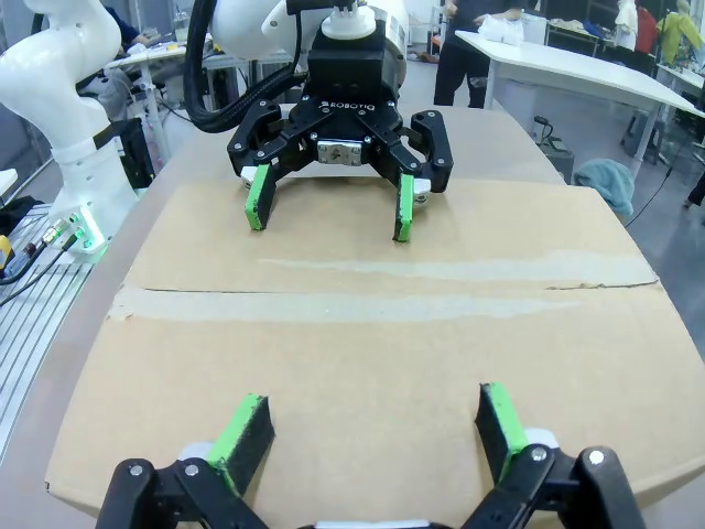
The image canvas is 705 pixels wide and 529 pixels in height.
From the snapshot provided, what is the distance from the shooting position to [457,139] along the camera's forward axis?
60.1 centimetres

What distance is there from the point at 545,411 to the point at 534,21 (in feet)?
14.73

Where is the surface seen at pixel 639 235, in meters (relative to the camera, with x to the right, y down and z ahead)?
(1.644, -0.227, 1.862)

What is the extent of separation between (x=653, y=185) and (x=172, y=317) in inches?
128.24

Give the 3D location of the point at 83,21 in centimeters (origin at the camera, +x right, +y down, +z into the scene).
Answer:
(-40.4, -37.9, 40.6)

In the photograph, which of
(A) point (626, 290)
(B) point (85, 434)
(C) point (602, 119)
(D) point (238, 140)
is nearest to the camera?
(B) point (85, 434)

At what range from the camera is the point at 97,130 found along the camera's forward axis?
1.633 ft

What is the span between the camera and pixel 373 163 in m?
0.28

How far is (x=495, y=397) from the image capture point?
0.12 metres

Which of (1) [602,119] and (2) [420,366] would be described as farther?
(1) [602,119]

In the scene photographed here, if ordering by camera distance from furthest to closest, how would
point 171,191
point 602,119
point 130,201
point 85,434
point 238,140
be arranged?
point 602,119, point 130,201, point 171,191, point 238,140, point 85,434

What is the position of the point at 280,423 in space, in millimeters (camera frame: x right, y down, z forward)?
(-30, 61, 153)

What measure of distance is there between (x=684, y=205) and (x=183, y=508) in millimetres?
3275

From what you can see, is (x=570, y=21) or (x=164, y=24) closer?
(x=164, y=24)

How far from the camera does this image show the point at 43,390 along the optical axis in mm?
264

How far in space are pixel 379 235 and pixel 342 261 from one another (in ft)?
0.11

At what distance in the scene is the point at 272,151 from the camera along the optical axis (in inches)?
9.87

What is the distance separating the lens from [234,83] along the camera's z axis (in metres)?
1.89

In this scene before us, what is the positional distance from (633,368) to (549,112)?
3.85 metres

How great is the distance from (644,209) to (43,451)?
112.18 inches

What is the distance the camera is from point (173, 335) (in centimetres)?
18.7

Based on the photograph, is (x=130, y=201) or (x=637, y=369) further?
(x=130, y=201)

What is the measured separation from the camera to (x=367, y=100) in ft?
0.87
